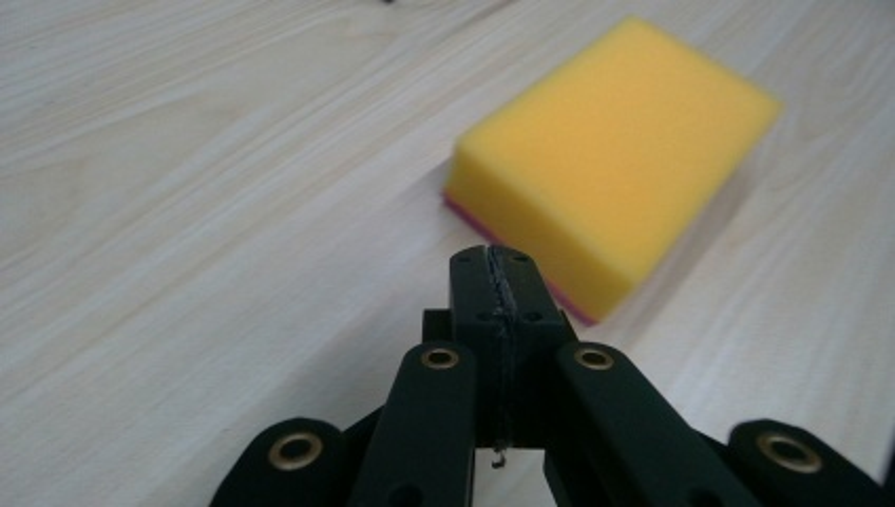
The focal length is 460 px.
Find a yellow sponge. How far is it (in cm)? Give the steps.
Pixel: (592, 167)
Endpoints: (535, 86), (689, 218)
Apparent span = √((689 - 535)² + (218 - 86)²) = 203 px
Real span ≈ 6.6 cm
Depth = focal length × real span / apparent span = 460 × 6.6 / 203 = 15.0 cm
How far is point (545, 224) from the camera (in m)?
0.137
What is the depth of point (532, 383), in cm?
7.9
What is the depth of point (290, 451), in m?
0.058
